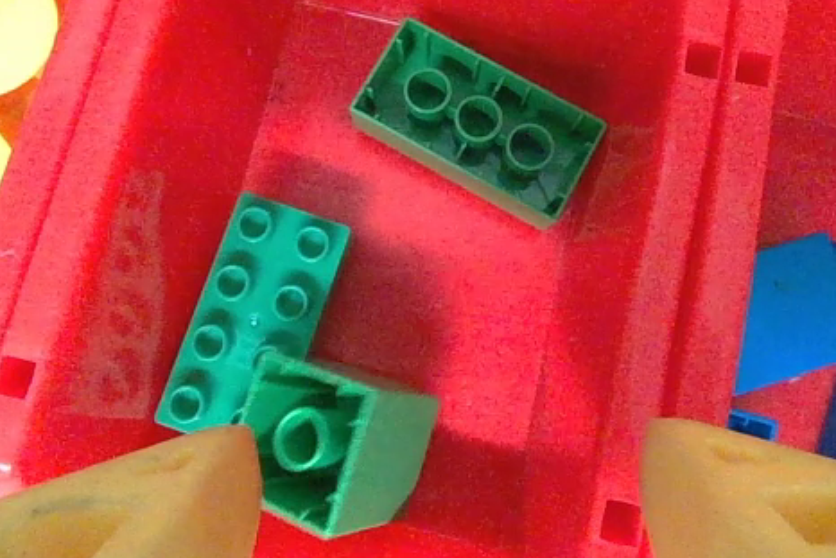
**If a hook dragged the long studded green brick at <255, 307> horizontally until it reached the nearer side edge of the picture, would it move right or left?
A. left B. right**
A

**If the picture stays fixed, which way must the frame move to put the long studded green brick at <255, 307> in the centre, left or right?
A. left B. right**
A

